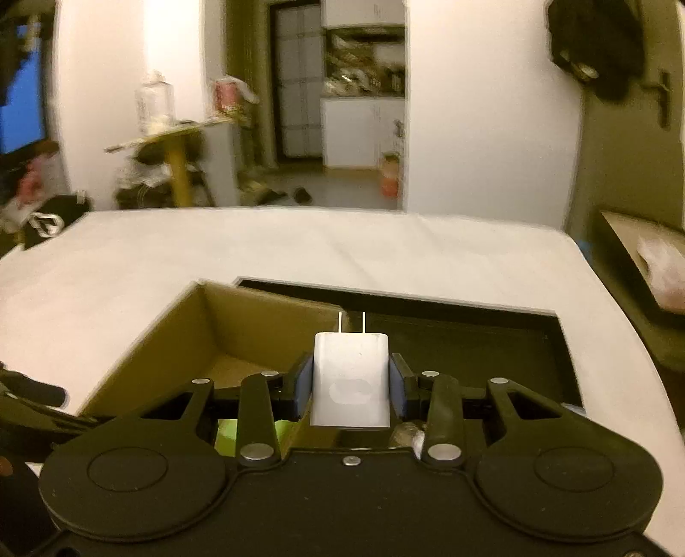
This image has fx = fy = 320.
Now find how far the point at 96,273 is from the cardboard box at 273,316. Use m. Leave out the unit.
0.529
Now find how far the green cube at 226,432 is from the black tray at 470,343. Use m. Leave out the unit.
0.261
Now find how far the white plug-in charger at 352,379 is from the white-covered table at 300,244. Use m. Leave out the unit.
0.476
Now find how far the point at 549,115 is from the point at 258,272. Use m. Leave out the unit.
1.479
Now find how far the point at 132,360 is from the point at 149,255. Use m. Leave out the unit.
0.448
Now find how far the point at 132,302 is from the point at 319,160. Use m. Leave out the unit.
2.974
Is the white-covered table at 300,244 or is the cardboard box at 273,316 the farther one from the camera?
white-covered table
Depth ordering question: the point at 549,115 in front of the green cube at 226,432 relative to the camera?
Nope.
